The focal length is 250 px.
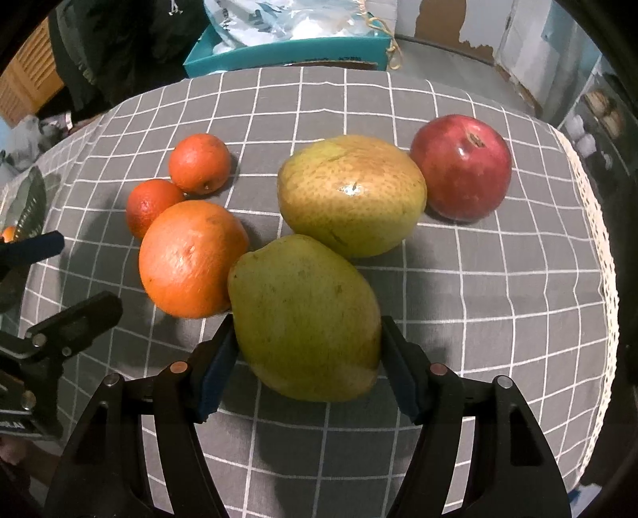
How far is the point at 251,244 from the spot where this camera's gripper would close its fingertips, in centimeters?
6.5

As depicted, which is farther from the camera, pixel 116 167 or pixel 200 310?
pixel 116 167

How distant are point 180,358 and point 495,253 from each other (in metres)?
0.22

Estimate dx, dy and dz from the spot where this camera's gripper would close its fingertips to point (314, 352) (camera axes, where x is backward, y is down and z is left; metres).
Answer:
(0.049, -0.004, -0.001)

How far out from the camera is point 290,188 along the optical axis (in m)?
0.10

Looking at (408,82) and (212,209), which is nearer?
(212,209)

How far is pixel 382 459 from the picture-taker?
0.10 meters

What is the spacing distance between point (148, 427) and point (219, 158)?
186 mm

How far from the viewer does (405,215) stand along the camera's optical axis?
0.10 meters

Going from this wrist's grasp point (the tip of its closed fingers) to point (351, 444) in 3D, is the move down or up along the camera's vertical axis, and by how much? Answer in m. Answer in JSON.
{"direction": "down", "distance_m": 0.067}

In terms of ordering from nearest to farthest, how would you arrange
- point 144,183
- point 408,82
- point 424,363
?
1. point 424,363
2. point 144,183
3. point 408,82

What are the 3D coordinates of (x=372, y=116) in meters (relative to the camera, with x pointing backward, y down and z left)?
(-0.173, -0.117, -0.052)

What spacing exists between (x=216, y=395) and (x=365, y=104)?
0.723ft

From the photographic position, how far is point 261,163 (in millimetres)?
175

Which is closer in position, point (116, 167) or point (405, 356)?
point (405, 356)

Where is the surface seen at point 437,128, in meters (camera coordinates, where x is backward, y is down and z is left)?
(-0.111, -0.073, -0.073)

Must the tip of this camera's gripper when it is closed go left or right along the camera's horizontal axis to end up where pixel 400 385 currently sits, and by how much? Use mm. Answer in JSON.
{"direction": "right", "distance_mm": 32}

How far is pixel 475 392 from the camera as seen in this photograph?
62 mm

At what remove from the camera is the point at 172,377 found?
0.215 ft

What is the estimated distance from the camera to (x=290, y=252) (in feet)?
0.30

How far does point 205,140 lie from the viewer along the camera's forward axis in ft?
0.45

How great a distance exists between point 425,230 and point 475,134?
72 mm

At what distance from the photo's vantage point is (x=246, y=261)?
93 millimetres

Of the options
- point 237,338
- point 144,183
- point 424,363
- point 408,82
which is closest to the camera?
point 424,363

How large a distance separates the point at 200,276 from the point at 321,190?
63 millimetres

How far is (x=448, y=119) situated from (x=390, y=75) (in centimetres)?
10.9

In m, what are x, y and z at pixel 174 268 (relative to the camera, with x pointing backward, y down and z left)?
(-0.096, 0.004, 0.059)
